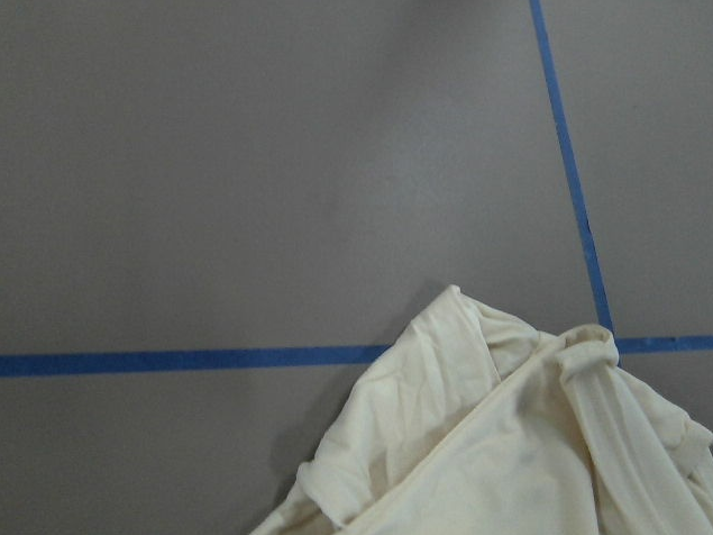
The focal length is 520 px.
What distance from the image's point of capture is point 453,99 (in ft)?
1.154

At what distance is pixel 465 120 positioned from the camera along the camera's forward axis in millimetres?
349

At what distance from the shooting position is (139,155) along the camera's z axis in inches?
11.01

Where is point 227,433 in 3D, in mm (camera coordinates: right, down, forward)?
(-62, 79, 249)

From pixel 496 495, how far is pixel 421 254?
135 mm

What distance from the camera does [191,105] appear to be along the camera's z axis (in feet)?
0.973

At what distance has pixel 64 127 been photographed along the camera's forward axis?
0.273 meters

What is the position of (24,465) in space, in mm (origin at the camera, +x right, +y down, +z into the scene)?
(-143, 85, 223)

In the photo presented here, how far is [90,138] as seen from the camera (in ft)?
0.902

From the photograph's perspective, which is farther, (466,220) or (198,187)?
(466,220)

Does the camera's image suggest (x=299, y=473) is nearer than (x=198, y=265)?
Yes

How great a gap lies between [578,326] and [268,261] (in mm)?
193

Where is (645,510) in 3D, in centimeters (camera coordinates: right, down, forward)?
(16.0, 13.5, 28.7)

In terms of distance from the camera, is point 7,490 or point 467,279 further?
point 467,279

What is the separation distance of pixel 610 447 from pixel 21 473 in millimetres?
288

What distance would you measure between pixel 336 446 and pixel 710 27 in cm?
48.9

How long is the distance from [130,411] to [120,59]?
7.61 inches

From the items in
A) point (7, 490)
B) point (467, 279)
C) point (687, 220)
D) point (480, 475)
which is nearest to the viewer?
point (7, 490)

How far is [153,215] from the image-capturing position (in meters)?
0.272

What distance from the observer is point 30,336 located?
0.783 ft

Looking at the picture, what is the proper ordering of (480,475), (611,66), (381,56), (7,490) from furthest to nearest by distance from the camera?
(611,66) → (381,56) → (480,475) → (7,490)

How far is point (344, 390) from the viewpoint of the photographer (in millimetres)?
271

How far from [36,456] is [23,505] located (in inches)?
0.76
